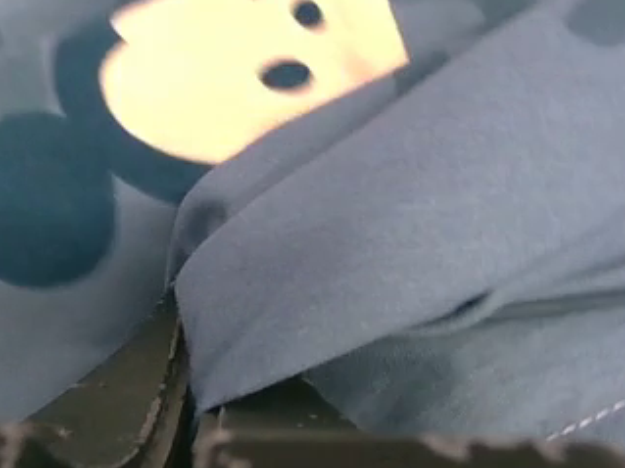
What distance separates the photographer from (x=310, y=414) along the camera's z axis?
8.1 centimetres

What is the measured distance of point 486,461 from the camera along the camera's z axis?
3.4 cm

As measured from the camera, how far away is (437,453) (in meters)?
0.03

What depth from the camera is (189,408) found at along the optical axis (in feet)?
0.27

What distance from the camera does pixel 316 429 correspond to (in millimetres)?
76

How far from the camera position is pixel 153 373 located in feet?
0.30

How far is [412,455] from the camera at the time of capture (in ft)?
0.11

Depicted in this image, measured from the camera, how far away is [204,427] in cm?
7.7
